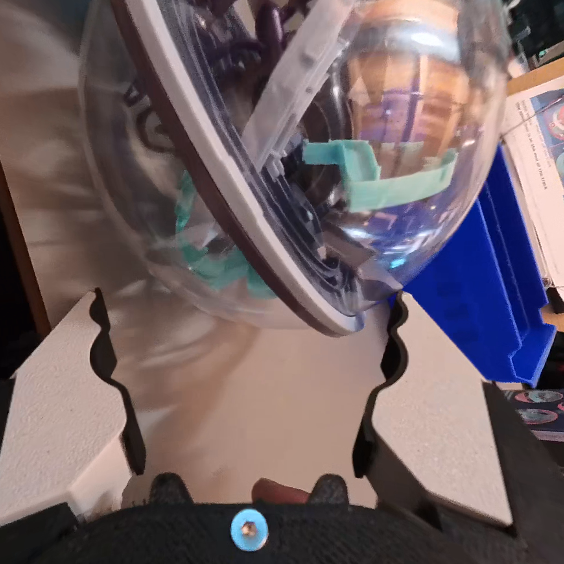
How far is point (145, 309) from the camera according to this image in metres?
0.162

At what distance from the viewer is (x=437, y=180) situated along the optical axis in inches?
3.78

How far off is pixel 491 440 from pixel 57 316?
0.159 m

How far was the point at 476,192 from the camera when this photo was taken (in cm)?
11.0

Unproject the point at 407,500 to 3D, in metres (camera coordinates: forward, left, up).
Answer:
(0.062, -0.024, -0.043)

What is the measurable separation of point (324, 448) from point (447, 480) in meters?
0.193

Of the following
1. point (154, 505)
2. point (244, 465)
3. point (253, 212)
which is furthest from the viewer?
point (244, 465)

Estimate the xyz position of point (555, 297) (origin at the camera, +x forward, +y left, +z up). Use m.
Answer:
(0.445, -0.343, -0.024)

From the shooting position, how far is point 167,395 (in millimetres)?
158

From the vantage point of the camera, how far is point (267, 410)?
7.99 inches

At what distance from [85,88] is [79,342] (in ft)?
0.245

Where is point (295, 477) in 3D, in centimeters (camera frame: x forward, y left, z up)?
(20.5, -0.8, -13.3)

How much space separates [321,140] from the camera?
0.083 m

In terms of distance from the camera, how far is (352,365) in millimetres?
284

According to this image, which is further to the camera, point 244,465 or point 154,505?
point 244,465

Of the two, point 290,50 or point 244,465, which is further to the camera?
point 244,465

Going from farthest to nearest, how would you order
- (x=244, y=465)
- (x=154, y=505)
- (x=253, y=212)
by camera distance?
(x=244, y=465), (x=253, y=212), (x=154, y=505)

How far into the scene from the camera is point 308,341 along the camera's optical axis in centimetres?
25.0

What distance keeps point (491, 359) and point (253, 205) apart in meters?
0.305

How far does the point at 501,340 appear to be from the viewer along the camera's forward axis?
0.288 meters

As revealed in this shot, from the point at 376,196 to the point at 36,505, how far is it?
3.99 inches

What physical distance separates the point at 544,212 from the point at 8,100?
1.794ft

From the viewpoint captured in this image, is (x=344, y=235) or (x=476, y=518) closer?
(x=476, y=518)
